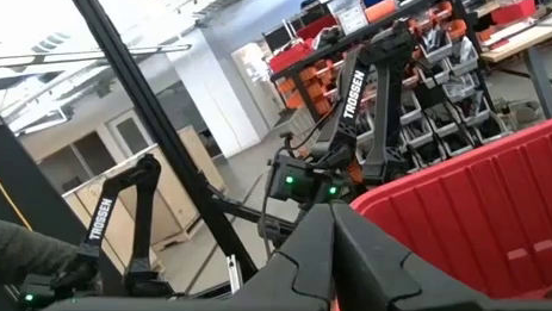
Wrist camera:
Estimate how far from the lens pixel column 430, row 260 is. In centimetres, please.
48.4 cm.
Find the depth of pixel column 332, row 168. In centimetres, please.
Estimated at 67.1 cm.
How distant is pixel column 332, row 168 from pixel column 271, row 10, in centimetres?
Around 503.9 cm.
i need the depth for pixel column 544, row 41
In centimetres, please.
Roughly 202.9 cm.
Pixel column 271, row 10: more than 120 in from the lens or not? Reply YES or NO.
YES
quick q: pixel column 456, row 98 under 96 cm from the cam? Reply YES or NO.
NO
